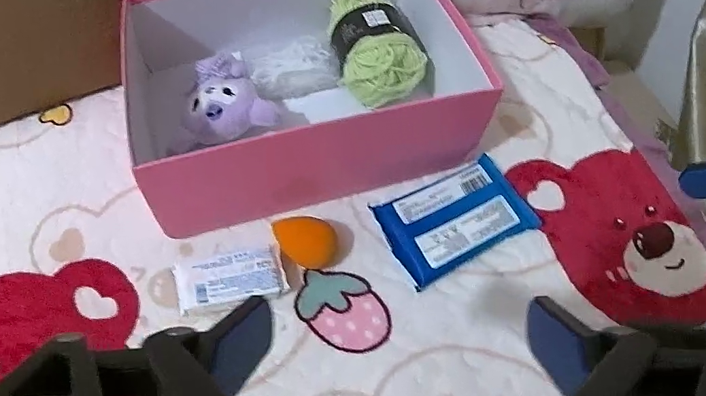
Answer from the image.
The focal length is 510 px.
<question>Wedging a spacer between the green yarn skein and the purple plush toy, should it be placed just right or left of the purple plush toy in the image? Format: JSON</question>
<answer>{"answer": "right"}</answer>
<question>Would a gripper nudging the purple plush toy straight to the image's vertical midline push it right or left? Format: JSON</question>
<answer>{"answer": "right"}</answer>
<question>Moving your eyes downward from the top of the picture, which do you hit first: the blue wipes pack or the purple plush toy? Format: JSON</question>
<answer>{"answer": "the purple plush toy"}</answer>
